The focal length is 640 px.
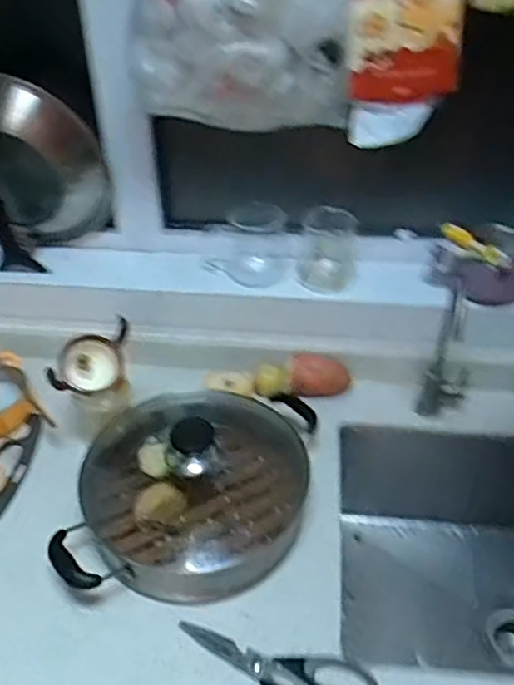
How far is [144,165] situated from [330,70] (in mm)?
313

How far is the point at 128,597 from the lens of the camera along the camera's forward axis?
712 mm

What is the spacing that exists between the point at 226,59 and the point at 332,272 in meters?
0.36

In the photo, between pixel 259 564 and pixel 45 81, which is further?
pixel 45 81

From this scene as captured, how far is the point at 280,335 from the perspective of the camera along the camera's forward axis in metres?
0.98

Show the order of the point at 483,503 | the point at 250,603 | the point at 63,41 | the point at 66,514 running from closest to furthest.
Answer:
the point at 250,603, the point at 66,514, the point at 63,41, the point at 483,503

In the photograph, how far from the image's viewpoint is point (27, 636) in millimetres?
686

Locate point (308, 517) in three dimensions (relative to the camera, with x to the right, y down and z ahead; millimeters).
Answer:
(61, 208, 763)

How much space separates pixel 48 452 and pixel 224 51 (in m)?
0.55

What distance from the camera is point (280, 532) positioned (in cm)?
77.6

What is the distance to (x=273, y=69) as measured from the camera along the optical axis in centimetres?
73.7

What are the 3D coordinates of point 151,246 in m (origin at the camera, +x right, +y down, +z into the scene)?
(-0.165, -0.151, 1.000)

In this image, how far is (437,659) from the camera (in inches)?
35.33

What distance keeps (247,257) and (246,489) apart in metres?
0.36

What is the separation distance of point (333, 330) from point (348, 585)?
38.0 cm

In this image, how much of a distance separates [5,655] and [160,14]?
2.362 ft

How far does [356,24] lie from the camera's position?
74.4 cm

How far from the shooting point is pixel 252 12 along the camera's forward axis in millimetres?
691

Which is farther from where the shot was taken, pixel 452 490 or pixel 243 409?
pixel 452 490

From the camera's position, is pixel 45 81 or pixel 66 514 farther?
pixel 45 81

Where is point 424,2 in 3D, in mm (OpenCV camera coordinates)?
(195, -398, 747)

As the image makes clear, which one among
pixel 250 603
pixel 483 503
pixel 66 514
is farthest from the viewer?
pixel 483 503

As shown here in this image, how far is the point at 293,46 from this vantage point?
2.383ft
